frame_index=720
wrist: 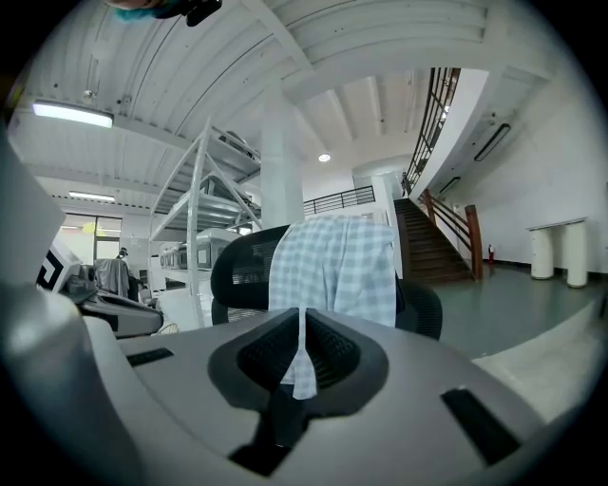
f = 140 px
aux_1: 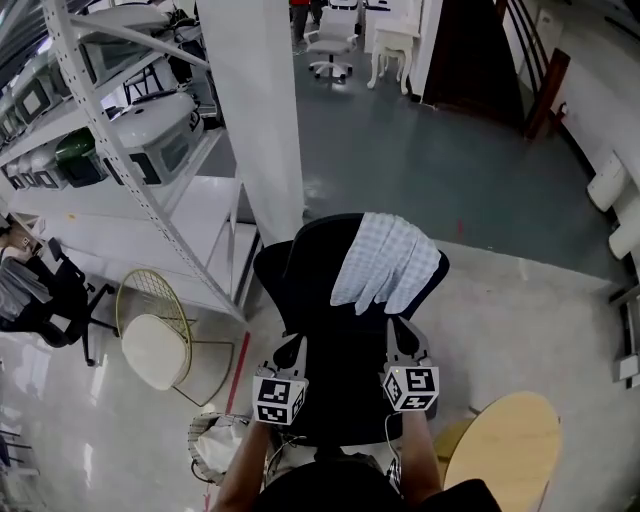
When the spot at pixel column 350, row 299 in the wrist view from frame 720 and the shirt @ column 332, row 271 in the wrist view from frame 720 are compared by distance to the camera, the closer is the spot at pixel column 350, row 299 in the wrist view from frame 720.
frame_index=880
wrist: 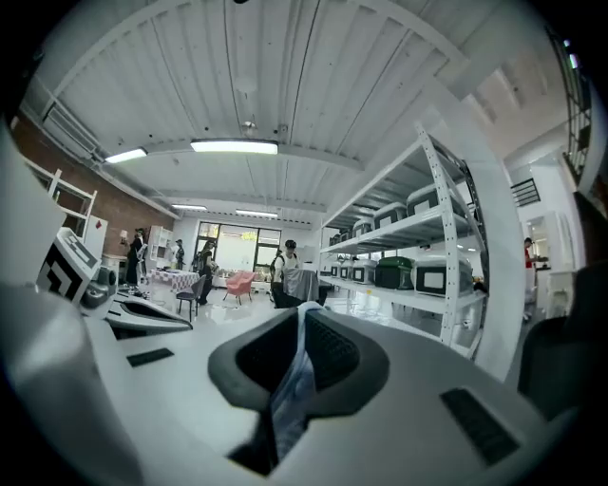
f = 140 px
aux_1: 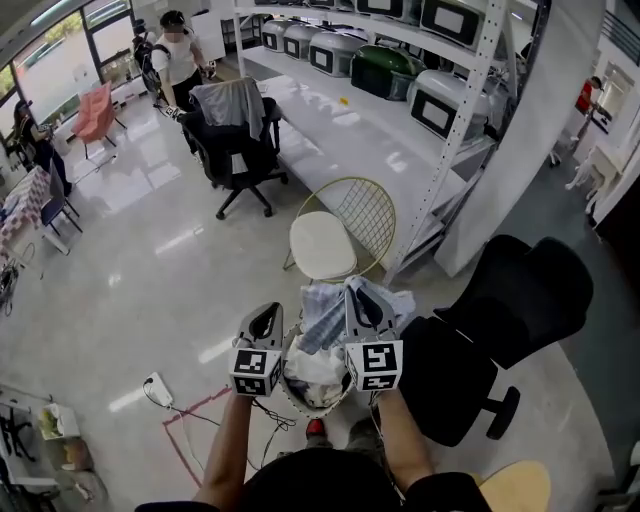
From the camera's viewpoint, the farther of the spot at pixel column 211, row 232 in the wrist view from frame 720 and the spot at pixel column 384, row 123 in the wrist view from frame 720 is the spot at pixel column 384, row 123 in the wrist view from frame 720.
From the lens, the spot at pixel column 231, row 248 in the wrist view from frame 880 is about 4576 mm away.
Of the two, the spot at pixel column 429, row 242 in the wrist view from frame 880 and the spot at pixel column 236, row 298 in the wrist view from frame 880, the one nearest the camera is the spot at pixel column 429, row 242 in the wrist view from frame 880.
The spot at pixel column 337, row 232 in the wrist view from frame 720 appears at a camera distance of 213 mm.
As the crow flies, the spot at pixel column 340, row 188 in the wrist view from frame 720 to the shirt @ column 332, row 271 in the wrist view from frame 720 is 6234 mm.
